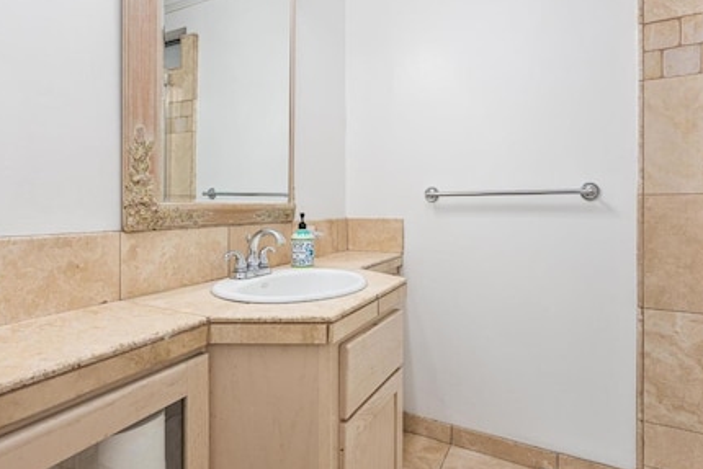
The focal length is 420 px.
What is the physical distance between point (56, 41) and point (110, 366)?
0.64m

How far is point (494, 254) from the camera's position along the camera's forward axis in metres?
1.67

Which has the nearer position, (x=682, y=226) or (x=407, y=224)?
(x=682, y=226)

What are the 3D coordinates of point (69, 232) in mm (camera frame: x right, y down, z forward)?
(-582, -5, 817)

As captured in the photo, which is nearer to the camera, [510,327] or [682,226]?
[682,226]

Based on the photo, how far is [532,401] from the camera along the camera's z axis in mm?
1646

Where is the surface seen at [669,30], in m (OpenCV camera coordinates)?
(1.00, -0.65, 1.37)

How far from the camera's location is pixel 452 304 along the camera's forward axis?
175 centimetres

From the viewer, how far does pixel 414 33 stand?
174cm

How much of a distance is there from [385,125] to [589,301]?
1019mm

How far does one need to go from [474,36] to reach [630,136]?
656 millimetres

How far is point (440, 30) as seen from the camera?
66.7 inches

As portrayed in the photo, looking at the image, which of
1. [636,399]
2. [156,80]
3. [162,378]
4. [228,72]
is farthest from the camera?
[636,399]

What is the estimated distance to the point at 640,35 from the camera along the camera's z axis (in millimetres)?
1400

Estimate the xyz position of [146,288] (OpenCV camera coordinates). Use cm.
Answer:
(-49, 13, 98)

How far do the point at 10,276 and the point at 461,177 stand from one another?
1466 mm

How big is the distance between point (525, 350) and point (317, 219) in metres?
0.92

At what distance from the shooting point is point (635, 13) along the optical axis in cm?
141

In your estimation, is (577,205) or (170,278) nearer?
(170,278)

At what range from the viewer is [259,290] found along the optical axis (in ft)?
3.92

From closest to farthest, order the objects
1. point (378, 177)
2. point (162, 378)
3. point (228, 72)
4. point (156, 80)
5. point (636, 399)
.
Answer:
point (162, 378) < point (156, 80) < point (228, 72) < point (636, 399) < point (378, 177)

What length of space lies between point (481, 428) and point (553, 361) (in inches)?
15.5

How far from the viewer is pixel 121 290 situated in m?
0.92
